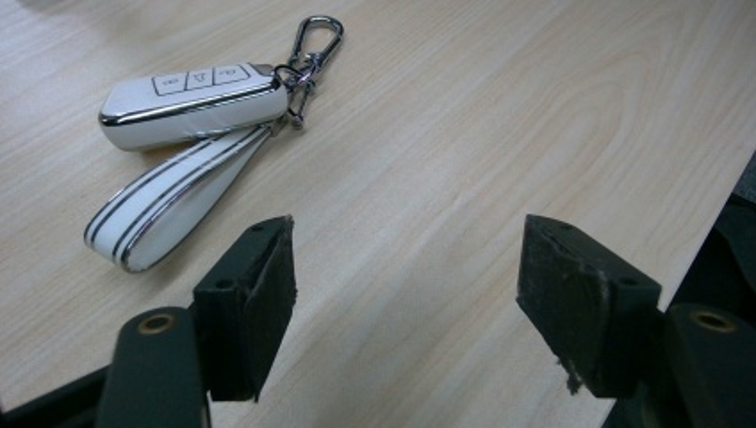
1. Say the depth of the fob at x=166, y=109.
138 mm
2. The fob at x=166, y=109 — real length?
65 mm
